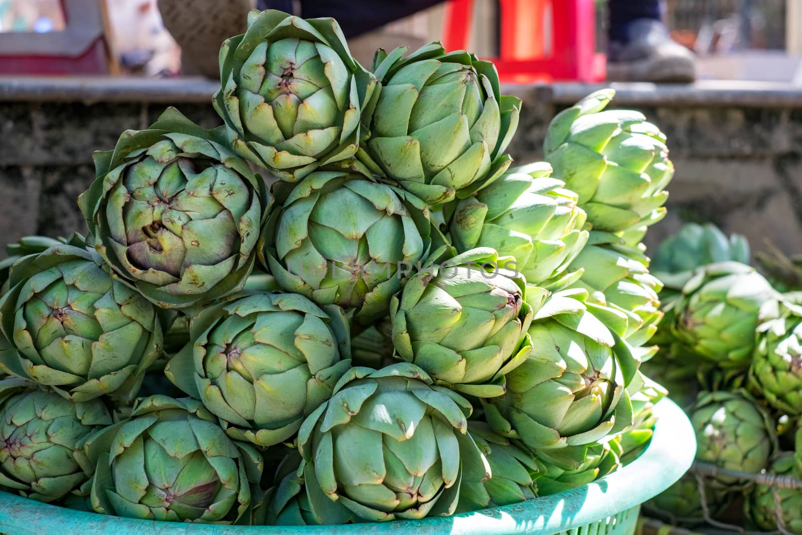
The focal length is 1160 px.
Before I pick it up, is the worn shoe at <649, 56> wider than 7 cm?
Yes

